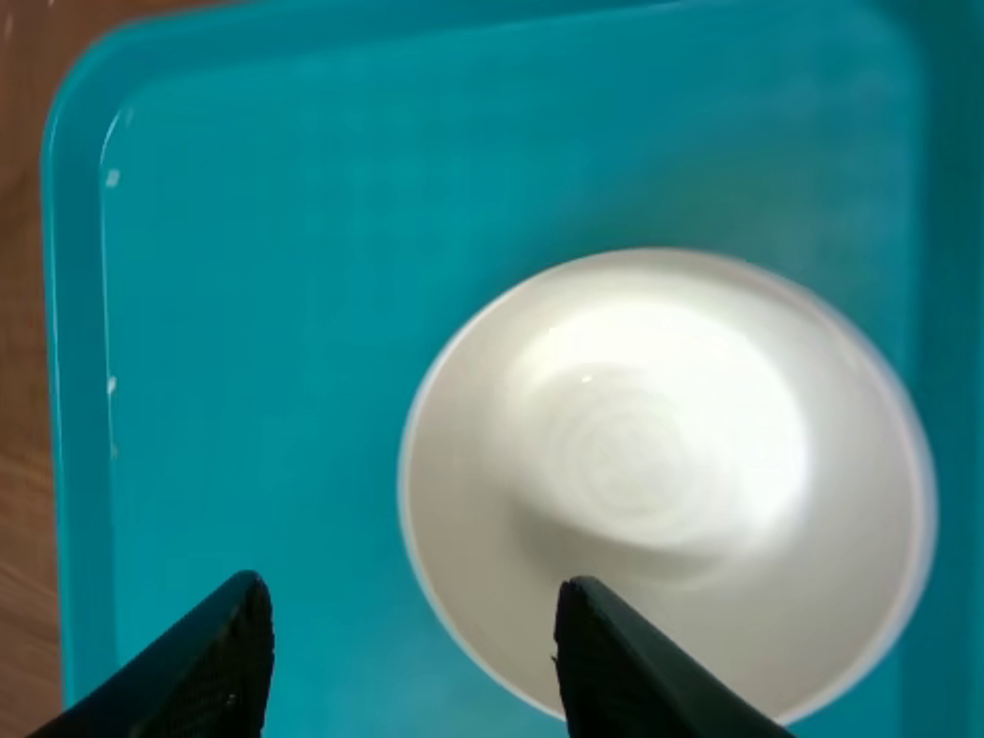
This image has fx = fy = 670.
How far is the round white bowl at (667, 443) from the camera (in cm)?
18.4
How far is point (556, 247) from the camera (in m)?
0.211
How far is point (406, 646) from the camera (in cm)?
23.5
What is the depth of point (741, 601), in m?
0.193
